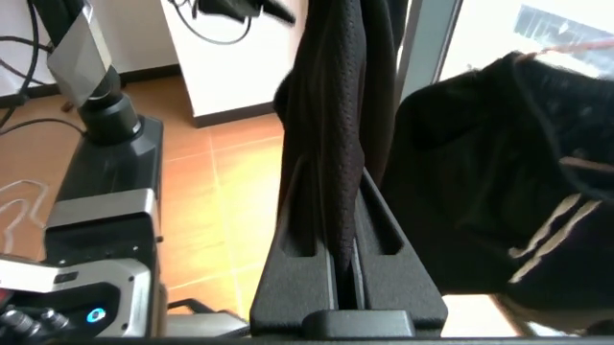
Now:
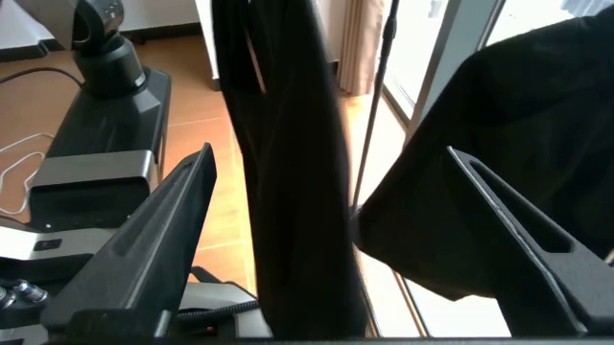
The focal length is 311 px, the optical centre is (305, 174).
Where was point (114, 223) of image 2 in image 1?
[122, 254]
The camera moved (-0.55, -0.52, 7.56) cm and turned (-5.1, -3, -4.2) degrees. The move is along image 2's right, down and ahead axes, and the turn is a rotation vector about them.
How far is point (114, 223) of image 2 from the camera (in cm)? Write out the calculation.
Match in image 1: (122, 254)
Lens distortion: small
Without the rotation = (122, 254) rotated by (5.1, 3, 4.2) degrees = (142, 211)
Disparity in x = 142 − 114 = 28 px
Pixels from centre = 142 − 305 = -163 px
Depth = (focal length × move right − pixels from centre × move ahead) / disparity = (311 × (-0.55) − (-163) × 7.56) / 28 = (-171.05 − (-1232.28)) / 28 = 1061.23 / 28 = 37.9 cm
